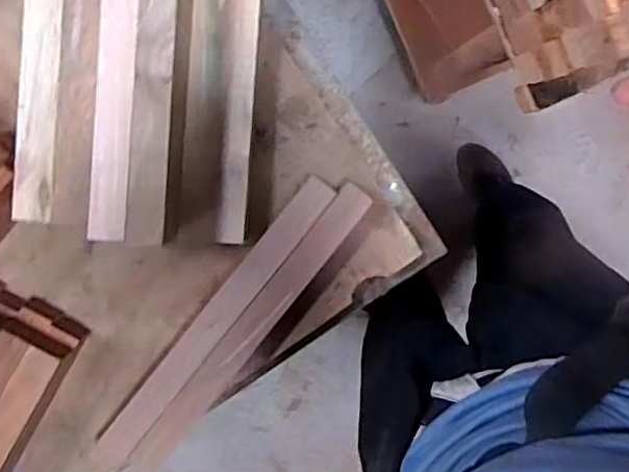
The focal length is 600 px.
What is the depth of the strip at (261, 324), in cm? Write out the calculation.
Endpoints: (361, 190), (141, 470)
Actual size ~ 33.2 cm
Size in the image = sqrt((361 - 141)**2 + (470 - 190)**2) = 356 px
Depth = focal length * actual size / size in the image = 600 * 33.2 / 356 = 56.0 cm
